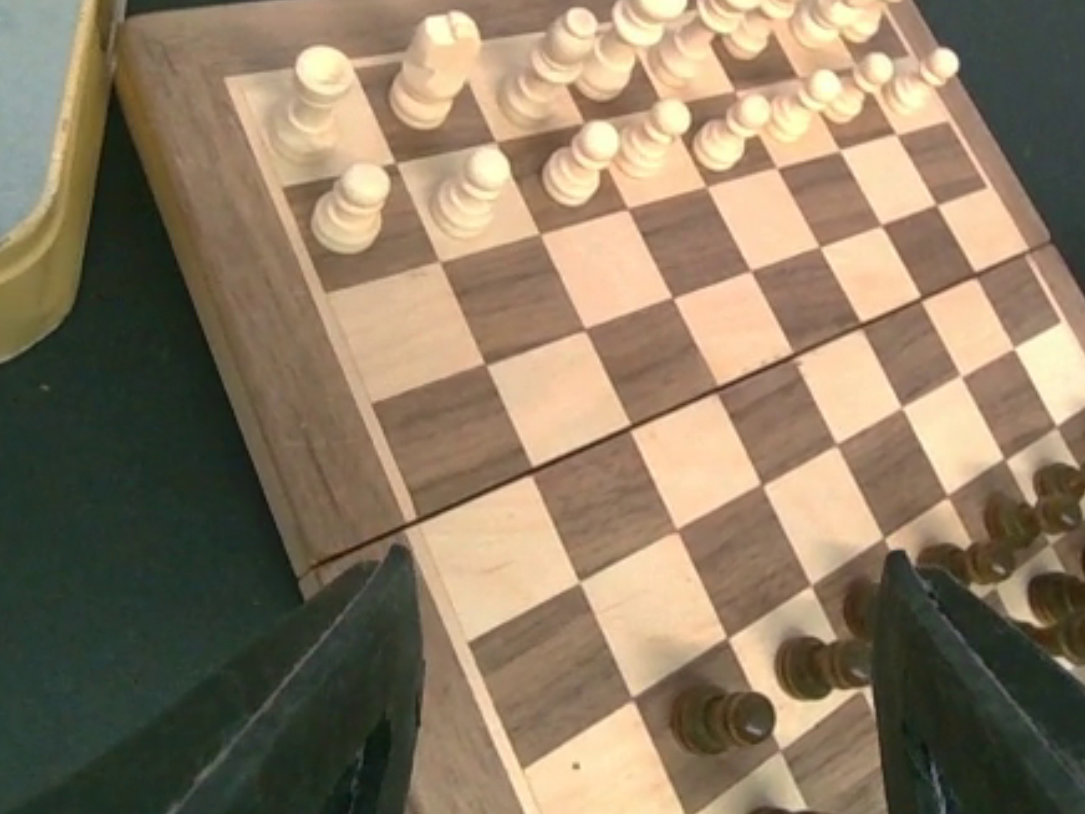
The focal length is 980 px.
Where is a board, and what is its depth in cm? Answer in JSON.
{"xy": [638, 571], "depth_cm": 24.3}
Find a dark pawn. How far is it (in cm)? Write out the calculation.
Pixel: (710, 720)
Endpoints: (722, 690), (722, 753)
Apparent size = 753 - 690 = 63 px
Real size ≈ 1.5 cm
Depth = focal length × real size / apparent size = 980 × 1.5 / 63 = 23.3 cm
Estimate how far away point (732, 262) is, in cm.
29.6
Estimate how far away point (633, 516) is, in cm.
24.8
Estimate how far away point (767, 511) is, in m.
0.267
